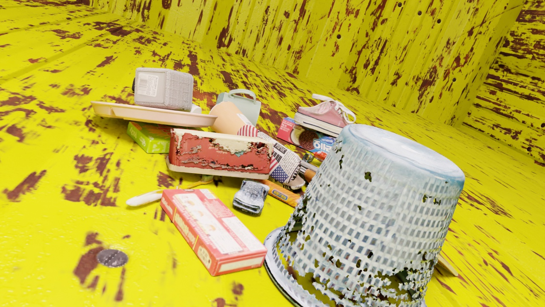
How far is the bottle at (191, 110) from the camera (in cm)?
96.3
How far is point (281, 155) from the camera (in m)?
0.714
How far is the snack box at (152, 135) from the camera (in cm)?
74.9
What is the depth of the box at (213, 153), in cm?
65.8
